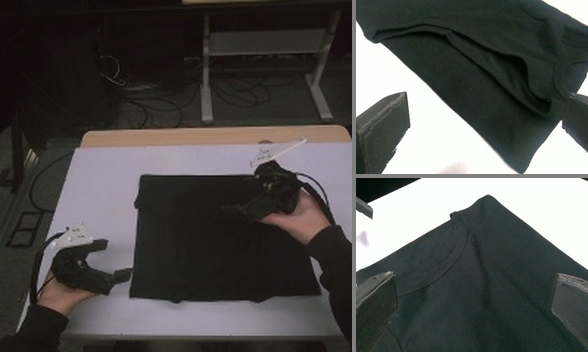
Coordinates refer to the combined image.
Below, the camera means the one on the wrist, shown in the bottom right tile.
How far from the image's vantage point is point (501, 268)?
0.839 ft

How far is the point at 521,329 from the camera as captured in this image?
20.6cm

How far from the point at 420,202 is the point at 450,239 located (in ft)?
0.508

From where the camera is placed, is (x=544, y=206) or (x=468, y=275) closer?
(x=468, y=275)

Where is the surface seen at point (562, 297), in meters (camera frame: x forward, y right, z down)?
(0.085, 0.046, 0.017)

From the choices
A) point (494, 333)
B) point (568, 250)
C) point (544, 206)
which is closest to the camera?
point (494, 333)

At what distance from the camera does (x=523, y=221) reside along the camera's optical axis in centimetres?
30.3

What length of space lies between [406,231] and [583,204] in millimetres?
353

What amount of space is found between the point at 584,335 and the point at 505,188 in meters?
0.361

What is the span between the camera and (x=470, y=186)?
1.275 ft

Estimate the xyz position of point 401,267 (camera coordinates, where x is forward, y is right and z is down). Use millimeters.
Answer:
(274, -128, 5)

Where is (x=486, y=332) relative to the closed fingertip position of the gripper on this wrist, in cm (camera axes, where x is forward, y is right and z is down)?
(9.3, 2.1, 8.1)

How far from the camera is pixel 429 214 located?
0.347m

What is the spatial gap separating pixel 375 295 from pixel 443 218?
293 mm

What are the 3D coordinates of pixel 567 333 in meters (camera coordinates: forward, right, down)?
(0.200, 0.114, 0.083)

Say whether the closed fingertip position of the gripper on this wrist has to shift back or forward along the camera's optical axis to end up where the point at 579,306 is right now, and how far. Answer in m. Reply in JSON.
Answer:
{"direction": "back", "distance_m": 0.037}

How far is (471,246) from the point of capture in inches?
11.17

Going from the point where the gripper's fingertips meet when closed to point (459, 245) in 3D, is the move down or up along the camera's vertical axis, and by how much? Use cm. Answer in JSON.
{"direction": "up", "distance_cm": 4.3}

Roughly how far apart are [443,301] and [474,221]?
17.1 centimetres

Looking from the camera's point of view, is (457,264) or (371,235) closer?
(457,264)

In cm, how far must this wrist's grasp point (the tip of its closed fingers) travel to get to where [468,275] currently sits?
14.0

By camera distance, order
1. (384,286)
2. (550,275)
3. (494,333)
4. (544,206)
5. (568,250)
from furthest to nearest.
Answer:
(544,206) > (568,250) > (550,275) > (494,333) > (384,286)

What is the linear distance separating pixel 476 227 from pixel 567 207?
17.8 centimetres

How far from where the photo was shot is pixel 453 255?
276mm

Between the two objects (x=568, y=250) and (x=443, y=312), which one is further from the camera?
(x=568, y=250)

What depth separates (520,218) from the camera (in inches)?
12.38

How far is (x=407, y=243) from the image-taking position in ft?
0.999
